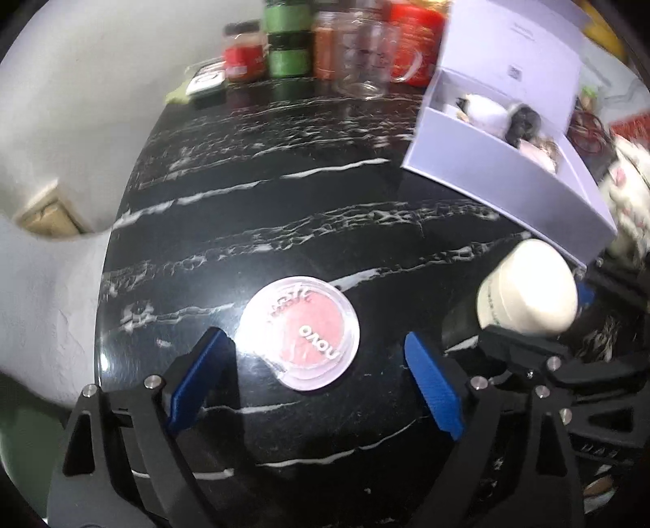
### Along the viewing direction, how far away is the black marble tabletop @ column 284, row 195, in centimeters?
Somewhere near 15.9 cm.

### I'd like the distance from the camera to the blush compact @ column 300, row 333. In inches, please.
Close to 4.4 in.

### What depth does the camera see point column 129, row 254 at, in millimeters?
I'd say 135 mm.

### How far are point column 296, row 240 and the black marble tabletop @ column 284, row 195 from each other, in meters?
0.038 m or so.

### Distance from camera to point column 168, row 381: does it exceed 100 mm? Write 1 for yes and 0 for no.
0

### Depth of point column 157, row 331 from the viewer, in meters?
Point column 157, row 331 sits about 0.110 m away.

